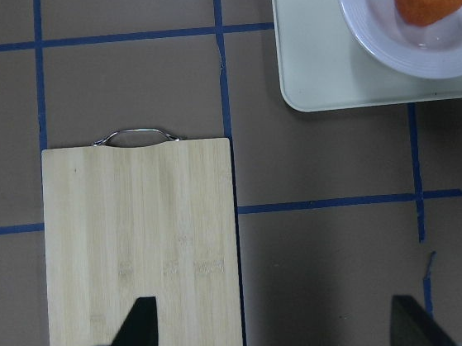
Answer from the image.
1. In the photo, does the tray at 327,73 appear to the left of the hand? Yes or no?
No.
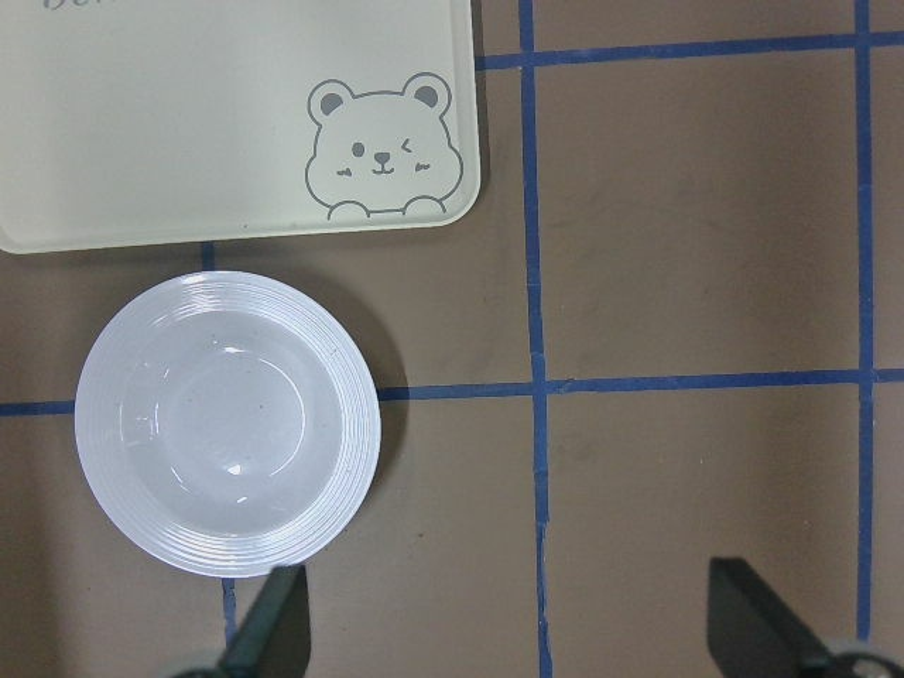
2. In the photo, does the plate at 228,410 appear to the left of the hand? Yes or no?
Yes.
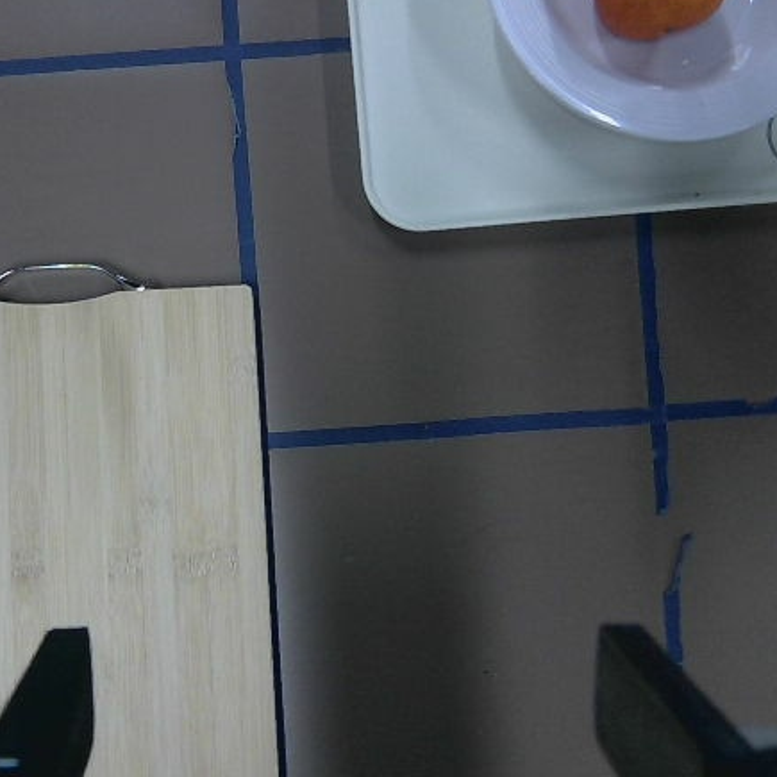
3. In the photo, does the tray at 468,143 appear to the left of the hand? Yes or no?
No.
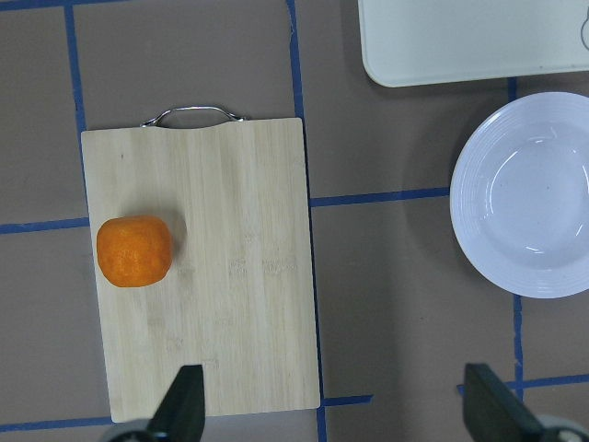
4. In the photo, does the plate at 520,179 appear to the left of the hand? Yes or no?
No.
